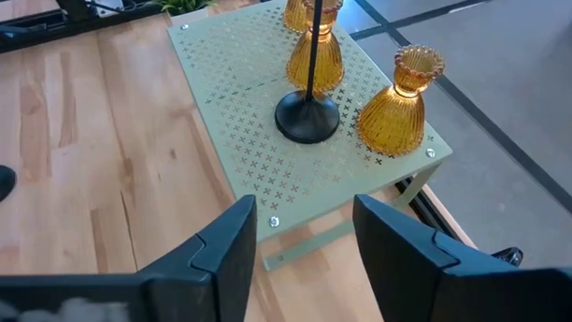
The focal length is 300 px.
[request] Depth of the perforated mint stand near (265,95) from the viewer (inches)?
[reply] Its depth is about 14 inches.
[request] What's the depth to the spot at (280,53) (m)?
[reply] Approximately 0.38 metres.
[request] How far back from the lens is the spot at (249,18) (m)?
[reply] I'd estimate 0.42 metres.
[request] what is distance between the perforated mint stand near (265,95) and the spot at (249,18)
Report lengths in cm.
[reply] roughly 15 centimetres
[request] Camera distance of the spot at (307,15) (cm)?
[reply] The camera is 30 centimetres from the spot at (307,15).
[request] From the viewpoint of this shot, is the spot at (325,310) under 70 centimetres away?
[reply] Yes
